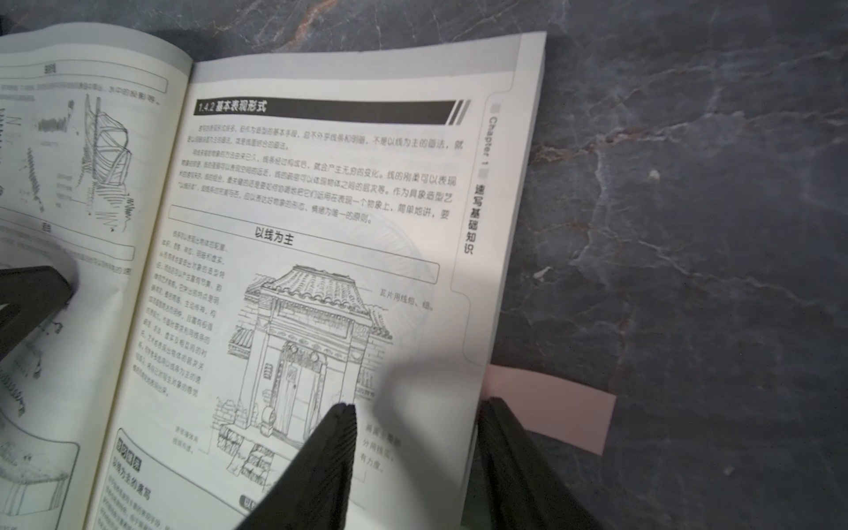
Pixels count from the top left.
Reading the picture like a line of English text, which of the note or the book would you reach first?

the book

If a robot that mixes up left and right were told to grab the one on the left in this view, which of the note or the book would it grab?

the note

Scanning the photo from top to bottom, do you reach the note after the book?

yes

